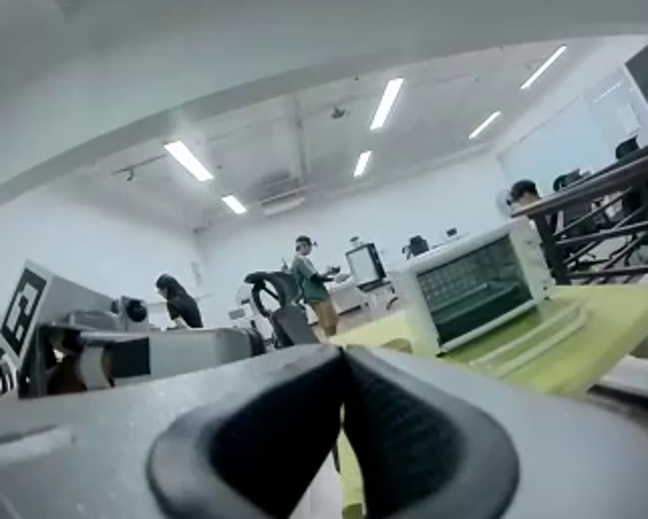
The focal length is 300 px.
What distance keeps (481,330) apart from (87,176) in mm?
4318

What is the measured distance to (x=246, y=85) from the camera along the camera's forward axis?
145.0 cm

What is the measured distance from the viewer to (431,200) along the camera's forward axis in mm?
5359

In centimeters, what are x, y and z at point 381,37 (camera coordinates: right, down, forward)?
(32.4, -127.9, 143.9)

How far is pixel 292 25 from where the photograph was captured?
4.672 ft

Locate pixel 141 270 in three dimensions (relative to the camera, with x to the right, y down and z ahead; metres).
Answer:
(-2.632, 0.231, 4.137)

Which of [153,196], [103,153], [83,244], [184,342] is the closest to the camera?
[184,342]

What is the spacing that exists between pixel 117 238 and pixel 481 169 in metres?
6.270

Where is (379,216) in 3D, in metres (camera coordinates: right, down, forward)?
(1.003, -0.770, 5.399)

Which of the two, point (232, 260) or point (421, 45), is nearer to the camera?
point (421, 45)

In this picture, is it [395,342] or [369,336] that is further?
[369,336]

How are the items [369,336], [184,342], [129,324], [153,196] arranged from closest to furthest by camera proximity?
1. [184,342]
2. [129,324]
3. [369,336]
4. [153,196]

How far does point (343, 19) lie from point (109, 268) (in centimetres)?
374.4

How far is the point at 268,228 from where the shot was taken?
5523 mm

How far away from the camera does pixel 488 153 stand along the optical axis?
5242mm

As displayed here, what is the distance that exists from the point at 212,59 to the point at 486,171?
549.4 cm

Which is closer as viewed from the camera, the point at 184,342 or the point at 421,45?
the point at 184,342

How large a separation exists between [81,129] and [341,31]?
64.22 inches

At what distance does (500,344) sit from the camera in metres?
0.713

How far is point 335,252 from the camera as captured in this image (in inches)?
215.75

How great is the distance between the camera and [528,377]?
0.508 m

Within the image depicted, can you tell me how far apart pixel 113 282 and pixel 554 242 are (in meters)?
4.373

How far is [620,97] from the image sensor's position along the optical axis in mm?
3141
